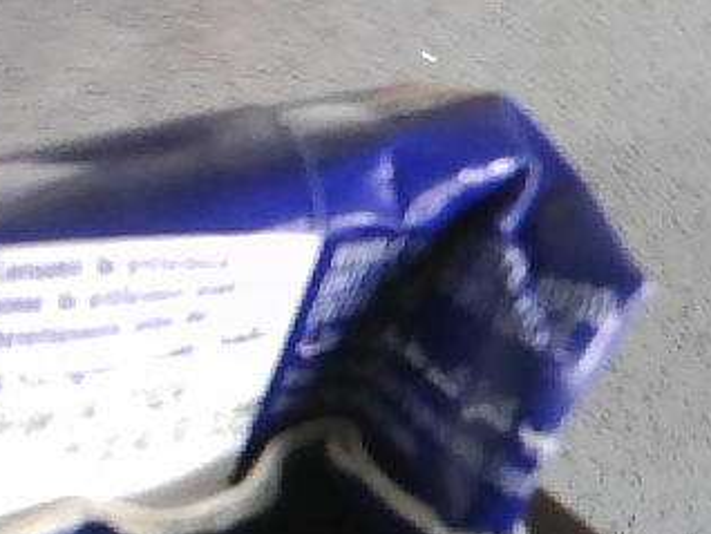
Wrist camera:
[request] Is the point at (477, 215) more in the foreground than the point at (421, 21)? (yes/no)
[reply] Yes
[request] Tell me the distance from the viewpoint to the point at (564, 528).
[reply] 87 millimetres
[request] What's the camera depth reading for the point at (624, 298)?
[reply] 71 millimetres
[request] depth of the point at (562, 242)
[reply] 75 millimetres
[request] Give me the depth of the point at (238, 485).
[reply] 82 millimetres
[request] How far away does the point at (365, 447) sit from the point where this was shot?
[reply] 85 millimetres
